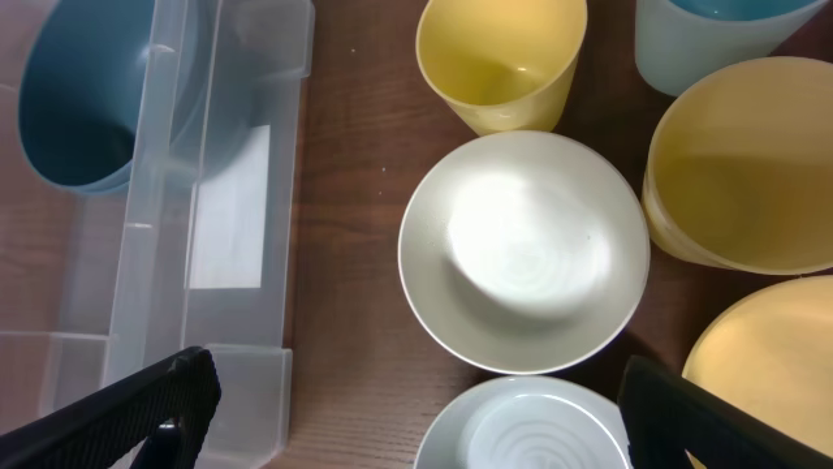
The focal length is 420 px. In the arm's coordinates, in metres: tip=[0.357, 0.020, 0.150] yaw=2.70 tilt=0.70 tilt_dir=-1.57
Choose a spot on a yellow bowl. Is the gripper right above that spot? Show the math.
Yellow bowl: pixel (759, 362)
Going straight down, the gripper lands at: (500, 347)
Offset right in the picture ≈ 0.119 m
Offset up in the picture ≈ -0.006 m
Picture right, in the arm's axes = (cos(yaw), sin(yaw)) = (cos(2.70), sin(2.70)) = (-0.904, 0.427)
Picture up, in the arm's axes = (-sin(yaw), cos(yaw)) = (-0.427, -0.904)
Move = offset right × picture right + offset up × picture up = 0.119 × (-0.904, 0.427) + (-0.006) × (-0.427, -0.904) = (-0.105, 0.056) m
New position = tip + move = (0.357, 0.020) + (-0.105, 0.056) = (0.252, 0.076) m
Length of the move = √((-0.105)² + 0.056²) = 0.119 m
Lined up (within 0.02 m)? 0.119 ≥ 0.02, so no
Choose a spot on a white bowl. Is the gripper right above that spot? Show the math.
White bowl: pixel (525, 252)
Going straight down, the gripper lands at: (500, 347)
Offset right in the picture ≈ 0.012 m
Offset up in the picture ≈ 0.052 m
Picture right, in the arm's axes = (cos(yaw), sin(yaw)) = (cos(2.70), sin(2.70)) = (-0.904, 0.427)
Picture up, in the arm's axes = (-sin(yaw), cos(yaw)) = (-0.427, -0.904)
Move = offset right × picture right + offset up × picture up = 0.012 × (-0.904, 0.427) + 0.052 × (-0.427, -0.904) = (-0.033, -0.042) m
New position = tip + move = (0.357, 0.020) + (-0.033, -0.042) = (0.324, -0.022) m
Length of the move = √((-0.033)² + (-0.042)²) = 0.053 m
Lined up (within 0.02 m)? 0.053 ≥ 0.02, so no
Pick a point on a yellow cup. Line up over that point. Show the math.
Yellow cup: pixel (499, 46)
Going straight down, the gripper lands at: (500, 347)
Offset right in the picture ≈ 0.005 m
Offset up in the picture ≈ 0.169 m
Picture right, in the arm's axes = (cos(yaw), sin(yaw)) = (cos(2.70), sin(2.70)) = (-0.904, 0.427)
Picture up, in the arm's axes = (-sin(yaw), cos(yaw)) = (-0.427, -0.904)
Move = offset right × picture right + offset up × picture up = 0.005 × (-0.904, 0.427) + 0.169 × (-0.427, -0.904) = (-0.077, -0.151) m
New position = tip + move = (0.357, 0.020) + (-0.077, -0.151) = (0.280, -0.131) m
Length of the move = √((-0.077)² + (-0.151)²) = 0.169 m
Lined up before the move (within 0.02 m)? 0.169 ≥ 0.02, so no
